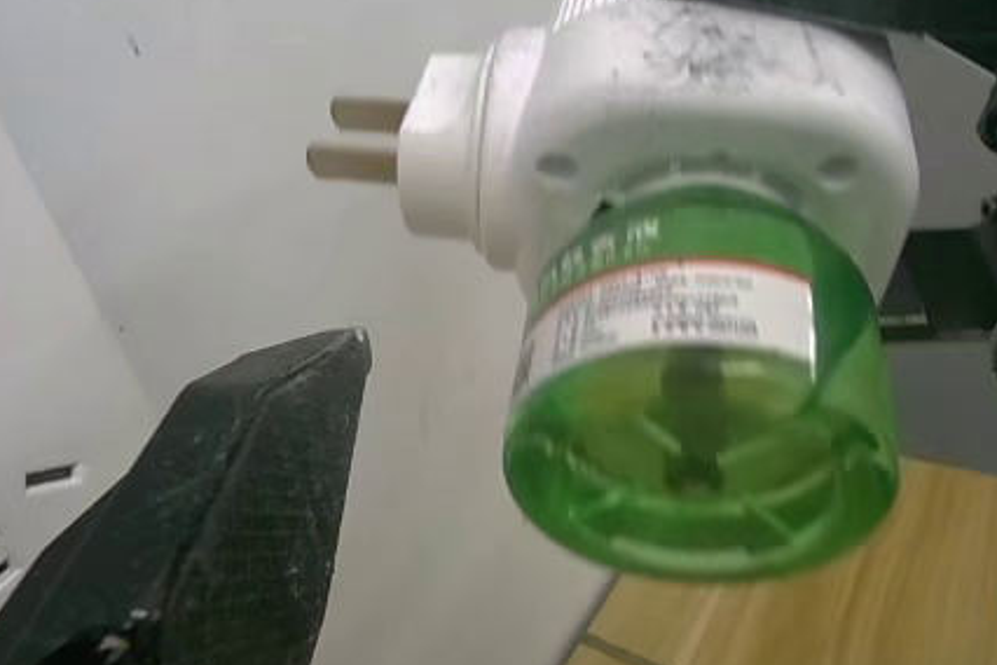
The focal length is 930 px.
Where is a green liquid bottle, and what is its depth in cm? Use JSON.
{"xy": [703, 422], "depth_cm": 9.3}
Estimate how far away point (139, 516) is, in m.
0.06
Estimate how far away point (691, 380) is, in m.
0.09
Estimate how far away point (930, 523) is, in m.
0.51
